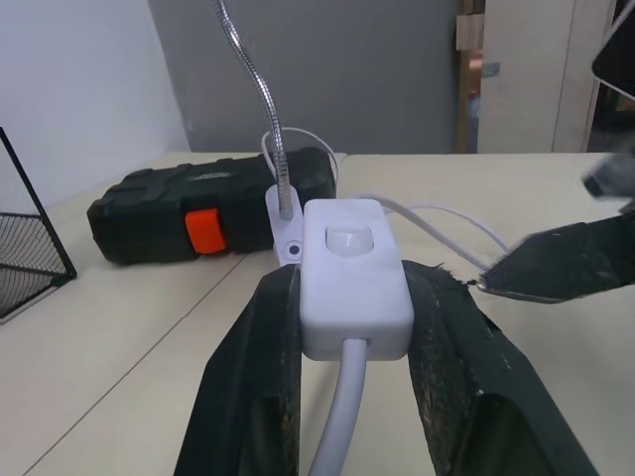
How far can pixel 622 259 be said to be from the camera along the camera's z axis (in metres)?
0.142

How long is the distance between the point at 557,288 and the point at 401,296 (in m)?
0.095

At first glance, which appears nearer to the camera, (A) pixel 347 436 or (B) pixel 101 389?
(A) pixel 347 436

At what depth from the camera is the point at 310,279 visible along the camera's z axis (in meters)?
0.087

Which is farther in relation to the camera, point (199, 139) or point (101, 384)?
point (199, 139)

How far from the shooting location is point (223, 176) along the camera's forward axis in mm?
401

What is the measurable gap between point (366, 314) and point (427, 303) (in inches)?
0.48

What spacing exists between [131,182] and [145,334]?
20.1 centimetres

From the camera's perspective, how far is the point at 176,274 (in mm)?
369

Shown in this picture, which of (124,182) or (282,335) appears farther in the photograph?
(124,182)

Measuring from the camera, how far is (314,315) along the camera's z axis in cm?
8.0

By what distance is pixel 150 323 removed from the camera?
31.0 cm

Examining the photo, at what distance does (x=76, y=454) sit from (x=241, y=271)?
7.17 inches

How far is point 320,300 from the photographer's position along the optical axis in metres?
0.082

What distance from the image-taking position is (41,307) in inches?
13.76

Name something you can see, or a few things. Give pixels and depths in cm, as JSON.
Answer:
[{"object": "switch", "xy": [353, 273], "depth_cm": 8.7}]

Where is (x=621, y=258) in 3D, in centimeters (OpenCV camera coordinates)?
(11.2, 0.7, 14.2)

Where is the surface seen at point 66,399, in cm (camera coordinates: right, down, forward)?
(-16.5, 10.5, 25.4)
